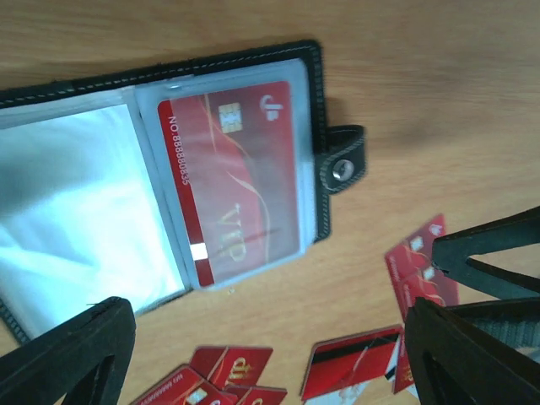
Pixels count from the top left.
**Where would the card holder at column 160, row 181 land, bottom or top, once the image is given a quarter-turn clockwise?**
Top.

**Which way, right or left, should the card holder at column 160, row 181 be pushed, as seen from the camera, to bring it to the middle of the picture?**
Right.

